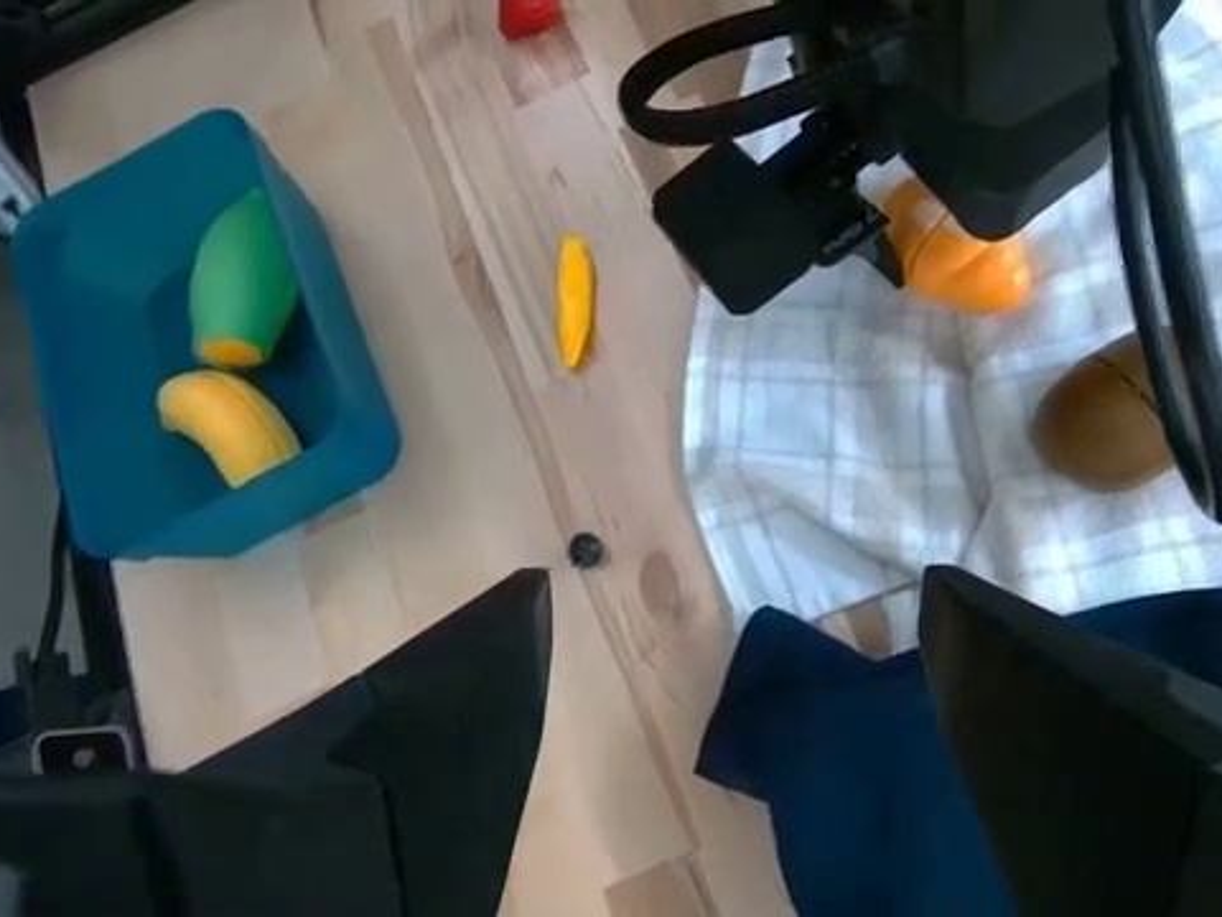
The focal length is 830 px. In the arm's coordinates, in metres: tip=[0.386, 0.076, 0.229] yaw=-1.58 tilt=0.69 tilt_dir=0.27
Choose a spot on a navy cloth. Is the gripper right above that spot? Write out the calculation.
Navy cloth: pixel (823, 742)
Spot straight below the gripper: (822, 671)
Offset right in the picture ≈ 0.000 m
Offset up in the picture ≈ -0.024 m
Picture right, in the arm's axes = (cos(yaw), sin(yaw)) = (cos(-1.58), sin(-1.58)) = (-0.009, -1.000)
Picture up, in the arm's axes = (-sin(yaw), cos(yaw)) = (1.000, -0.009)
Move = offset right × picture right + offset up × picture up = 0.000 × (-0.009, -1.000) + (-0.024) × (1.000, -0.009) = (-0.024, 0.000) m
Target = tip + move = (0.386, 0.076) + (-0.024, 0.000) = (0.362, 0.076) m
Distance to move = √((-0.024)² + 0.000²) = 0.024 m
Lined up (within 0.02 m)? 0.024 ≥ 0.02, so no
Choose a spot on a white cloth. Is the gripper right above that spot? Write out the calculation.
White cloth: pixel (869, 475)
Spot straight below the gripper: (822, 671)
Offset right in the picture ≈ 0.022 m
Offset up in the picture ≈ 0.079 m
Picture right, in the arm's axes = (cos(yaw), sin(yaw)) = (cos(-1.58), sin(-1.58)) = (-0.009, -1.000)
Picture up, in the arm's axes = (-sin(yaw), cos(yaw)) = (1.000, -0.009)
Move = offset right × picture right + offset up × picture up = 0.022 × (-0.009, -1.000) + 0.079 × (1.000, -0.009) = (0.079, -0.023) m
Target = tip + move = (0.386, 0.076) + (0.079, -0.023) = (0.465, 0.053) m
Distance to move = √(0.079² + (-0.023)²) = 0.082 m
Lined up (within 0.02 m)? 0.082 ≥ 0.02, so no
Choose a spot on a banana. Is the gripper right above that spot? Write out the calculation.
Banana: pixel (220, 411)
Spot straight below the gripper: (822, 671)
Offset right in the picture ≈ -0.262 m
Offset up in the picture ≈ 0.114 m
Picture right, in the arm's axes = (cos(yaw), sin(yaw)) = (cos(-1.58), sin(-1.58)) = (-0.009, -1.000)
Picture up, in the arm's axes = (-sin(yaw), cos(yaw)) = (1.000, -0.009)
Move = offset right × picture right + offset up × picture up = -0.262 × (-0.009, -1.000) + 0.114 × (1.000, -0.009) = (0.116, 0.261) m
Target = tip + move = (0.386, 0.076) + (0.116, 0.261) = (0.502, 0.337) m
Distance to move = √(0.116² + 0.261²) = 0.286 m
Lined up (within 0.02 m)? 0.286 ≥ 0.02, so no
